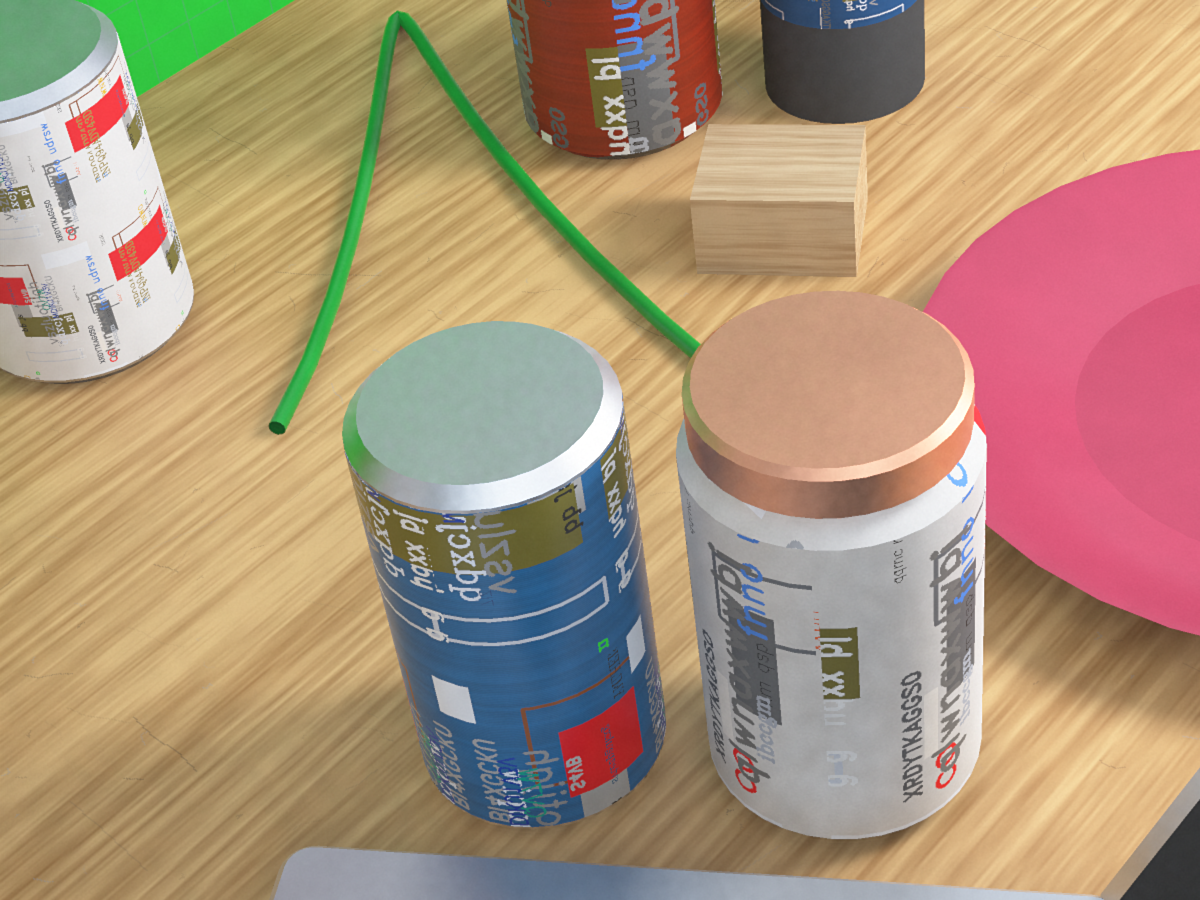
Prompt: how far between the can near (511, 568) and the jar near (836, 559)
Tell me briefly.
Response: Around 7.4 cm, point to point.

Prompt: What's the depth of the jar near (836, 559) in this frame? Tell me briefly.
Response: Maybe 46.0 cm.

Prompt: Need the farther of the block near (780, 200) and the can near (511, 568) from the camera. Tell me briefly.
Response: The block, it's more distant.

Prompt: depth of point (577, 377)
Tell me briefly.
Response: The depth is 49.0 cm.

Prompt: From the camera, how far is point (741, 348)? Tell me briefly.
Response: About 48.2 cm.

